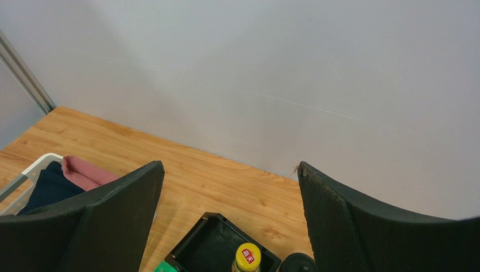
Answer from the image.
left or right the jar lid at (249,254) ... right
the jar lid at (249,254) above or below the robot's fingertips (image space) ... below
